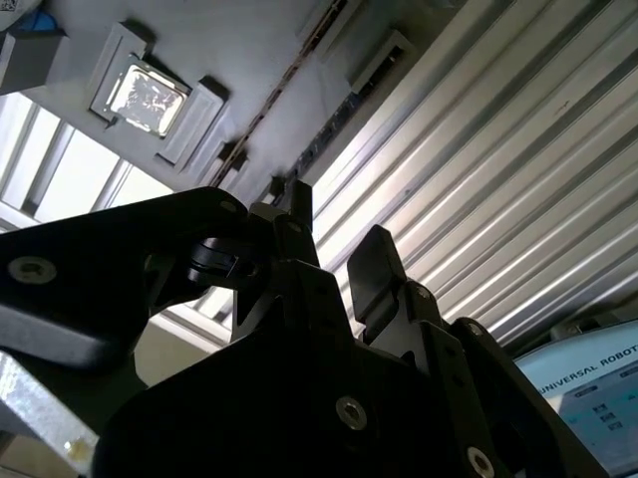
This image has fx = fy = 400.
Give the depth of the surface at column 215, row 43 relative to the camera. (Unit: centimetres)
Depth: 21.2 centimetres.
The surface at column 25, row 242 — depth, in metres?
About 0.072 metres from the camera.
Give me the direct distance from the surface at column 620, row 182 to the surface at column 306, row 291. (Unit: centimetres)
It comes to 26.7 centimetres.
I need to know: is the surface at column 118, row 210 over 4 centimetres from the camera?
yes
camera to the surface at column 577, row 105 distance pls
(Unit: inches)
9.1 inches or so.
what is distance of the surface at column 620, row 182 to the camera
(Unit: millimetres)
256 millimetres from the camera.
